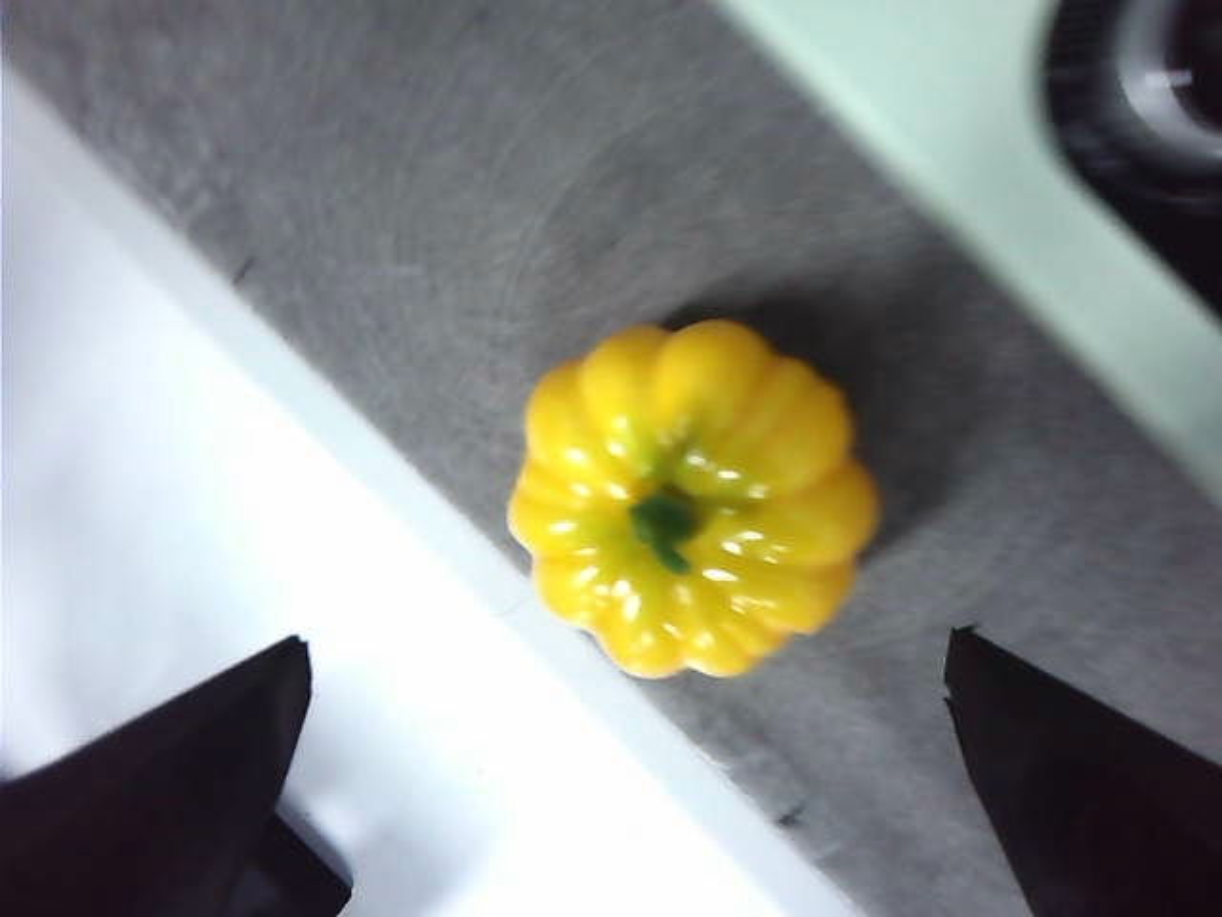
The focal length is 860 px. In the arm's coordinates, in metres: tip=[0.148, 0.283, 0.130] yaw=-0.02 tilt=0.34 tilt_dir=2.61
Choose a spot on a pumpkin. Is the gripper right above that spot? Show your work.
Pumpkin: pixel (694, 501)
Going straight down, the gripper lands at: (712, 543)
Gap right in the image ≈ -0.004 m
Gap up in the image ≈ 0.009 m
Image right, in the arm's axes = (cos(yaw), sin(yaw)) = (cos(-0.02), sin(-0.02)) = (1.000, -0.020)
Image up, in the arm's axes = (-sin(yaw), cos(yaw)) = (0.020, 1.000)
Move = gap right × image right + gap up × image up = -0.004 × (1.000, -0.020) + 0.009 × (0.020, 1.000) = (-0.004, 0.009) m
New position = tip + move = (0.148, 0.283) + (-0.004, 0.009) = (0.144, 0.292) m
Distance to move = √((-0.004)² + 0.009²) = 0.010 m
Lined up (within 0.02 m)? 0.010 < 0.02, so yes
